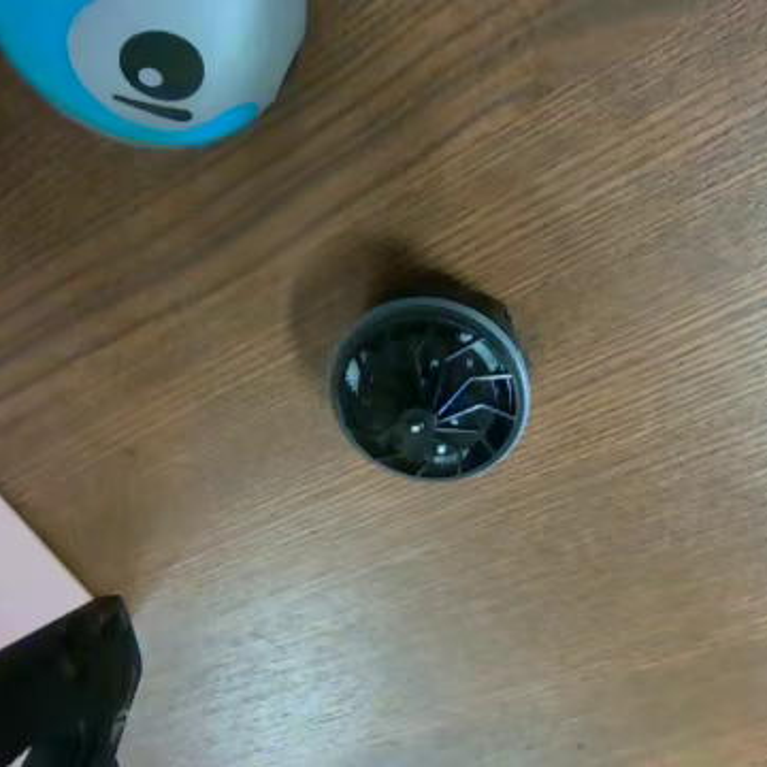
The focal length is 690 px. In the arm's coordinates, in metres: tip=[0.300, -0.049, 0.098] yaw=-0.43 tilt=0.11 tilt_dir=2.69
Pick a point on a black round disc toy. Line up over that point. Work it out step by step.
Black round disc toy: at (429, 384)
Spot straight below the gripper: (508, 379)
Gap right in the image ≈ -0.019 m
Gap up in the image ≈ -0.001 m
Image right, in the arm's axes = (cos(yaw), sin(yaw)) = (cos(-0.43), sin(-0.43)) = (0.909, -0.417)
Image up, in the arm's axes = (-sin(yaw), cos(yaw)) = (0.417, 0.909)
Move = gap right × image right + gap up × image up = -0.019 × (0.909, -0.417) + (-0.001) × (0.417, 0.909) = (-0.018, 0.007) m
New position = tip + move = (0.300, -0.049) + (-0.018, 0.007) = (0.282, -0.042) m
Length of the move = √((-0.018)² + 0.007²) = 0.019 m
Lined up before moving (within 0.02 m)? 0.019 < 0.02, so yes
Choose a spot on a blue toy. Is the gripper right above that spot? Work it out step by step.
Blue toy: at (160, 71)
Spot straight below the gripper: (508, 379)
Gap right in the image ≈ -0.061 m
Gap up in the image ≈ 0.071 m
Image right, in the arm's axes = (cos(yaw), sin(yaw)) = (cos(-0.43), sin(-0.43)) = (0.909, -0.417)
Image up, in the arm's axes = (-sin(yaw), cos(yaw)) = (0.417, 0.909)
Move = gap right × image right + gap up × image up = -0.061 × (0.909, -0.417) + 0.071 × (0.417, 0.909) = (-0.026, 0.090) m
New position = tip + move = (0.300, -0.049) + (-0.026, 0.090) = (0.274, 0.041) m
Length of the move = √((-0.026)² + 0.090²) = 0.094 m
Lined up (within 0.02 m)? 0.094 ≥ 0.02, so no
